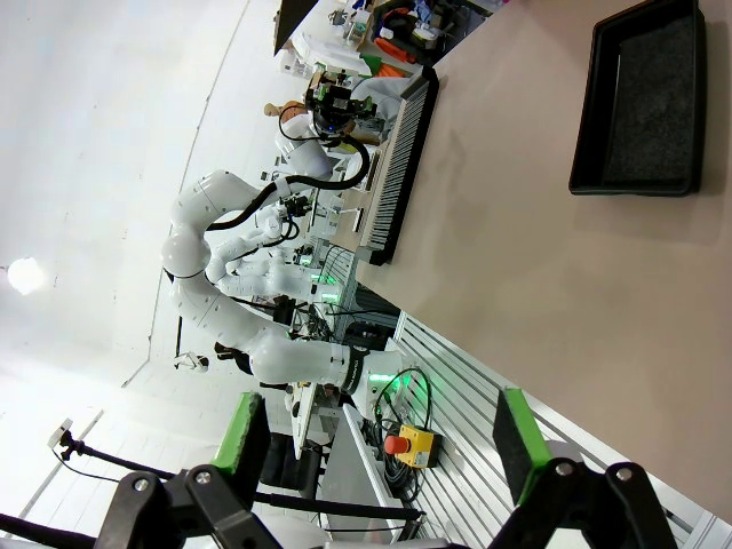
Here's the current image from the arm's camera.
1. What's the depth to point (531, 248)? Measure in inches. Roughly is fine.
17 in.
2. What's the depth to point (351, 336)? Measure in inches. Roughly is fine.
92 in.
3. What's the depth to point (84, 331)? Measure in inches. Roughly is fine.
182 in.
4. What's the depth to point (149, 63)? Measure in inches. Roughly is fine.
163 in.
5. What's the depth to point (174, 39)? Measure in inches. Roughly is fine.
163 in.
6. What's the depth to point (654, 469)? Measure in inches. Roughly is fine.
8 in.
